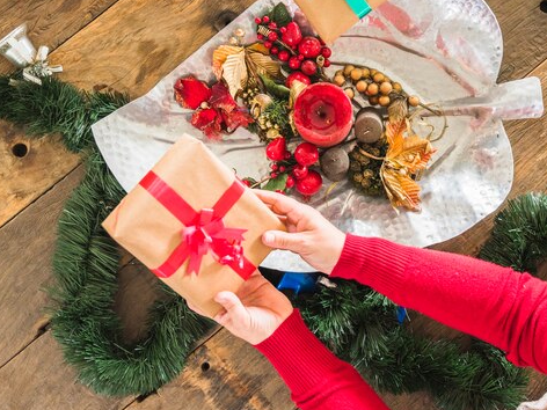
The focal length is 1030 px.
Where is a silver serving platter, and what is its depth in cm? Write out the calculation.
Position in the image: (427, 68)
Opposite edges: (96, 141), (538, 96)
Apparent size = √((538 - 96)² + (141 - 96)²) = 444 px
Real size ≈ 62.7 cm
Depth = focal length × real size / apparent size = 1030 × 62.7 / 444 = 145.5 cm
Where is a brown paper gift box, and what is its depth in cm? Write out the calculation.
Position in the image: (167, 231)
Opposite edges: (153, 168), (239, 286)
Apparent size = √((239 - 153)² + (286 - 168)²) = 146 px
Real size ≈ 17.3 cm
Depth = focal length × real size / apparent size = 1030 × 17.3 / 146 = 122.0 cm
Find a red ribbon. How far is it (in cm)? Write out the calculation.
Position in the image: (201, 231)
Opposite edges: (145, 176), (248, 276)
Apparent size = √((248 - 145)² + (276 - 176)²) = 144 px
Real size ≈ 17.0 cm
Depth = focal length × real size / apparent size = 1030 × 17.0 / 144 = 121.6 cm
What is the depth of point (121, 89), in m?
1.511
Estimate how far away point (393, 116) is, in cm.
141.4
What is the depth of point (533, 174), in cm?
150.0
